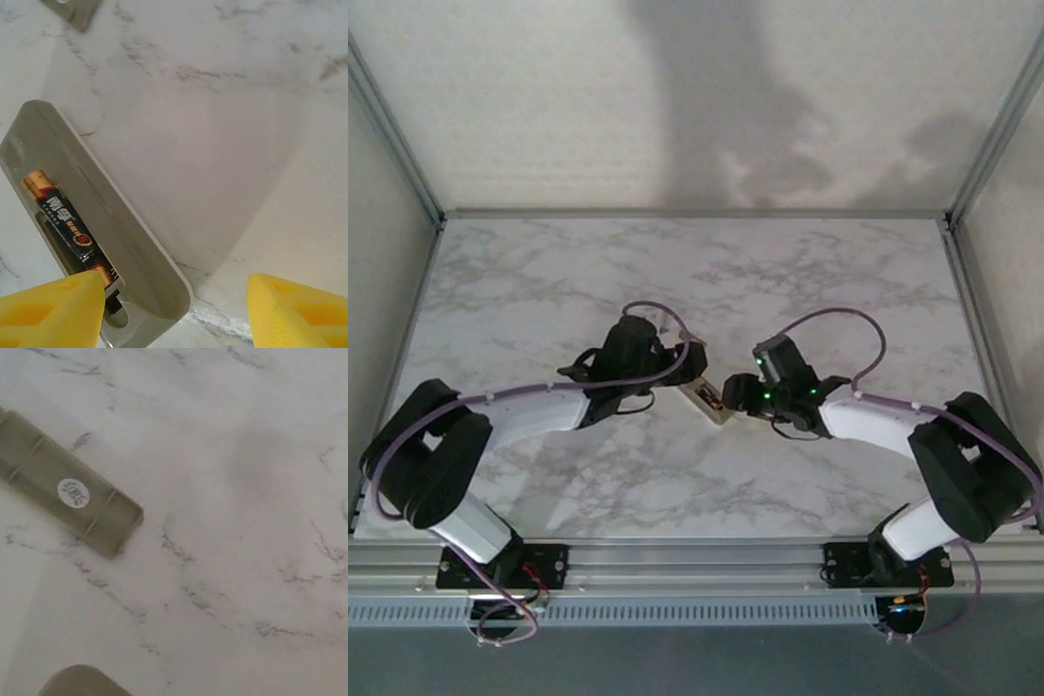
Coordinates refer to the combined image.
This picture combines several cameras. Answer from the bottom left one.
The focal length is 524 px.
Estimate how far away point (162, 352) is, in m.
0.216
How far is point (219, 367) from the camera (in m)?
0.232
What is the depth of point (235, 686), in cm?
20.2
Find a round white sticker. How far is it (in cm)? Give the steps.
Pixel: (72, 490)
Endpoints: (61, 480), (86, 505)
Size in pixels = √((86 - 61)² + (505 - 480)²) = 35 px
True size ≈ 1.2 cm
Depth = focal length × true size / size in pixels = 524 × 1.2 / 35 = 18.0 cm
